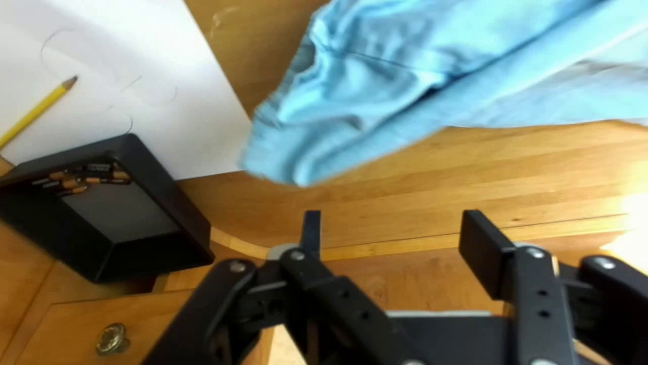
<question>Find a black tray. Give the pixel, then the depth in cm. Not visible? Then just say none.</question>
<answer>(x=172, y=194), 38.7 centimetres</answer>
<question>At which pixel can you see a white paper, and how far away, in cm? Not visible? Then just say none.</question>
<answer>(x=167, y=76), 29.8 centimetres</answer>
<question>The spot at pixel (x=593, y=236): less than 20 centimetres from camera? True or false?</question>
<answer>false</answer>
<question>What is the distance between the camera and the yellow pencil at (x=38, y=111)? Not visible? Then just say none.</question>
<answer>around 32.5 centimetres</answer>
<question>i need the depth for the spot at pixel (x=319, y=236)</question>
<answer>around 13.9 centimetres</answer>
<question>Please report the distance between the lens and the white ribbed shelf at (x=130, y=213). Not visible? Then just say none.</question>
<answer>none</answer>
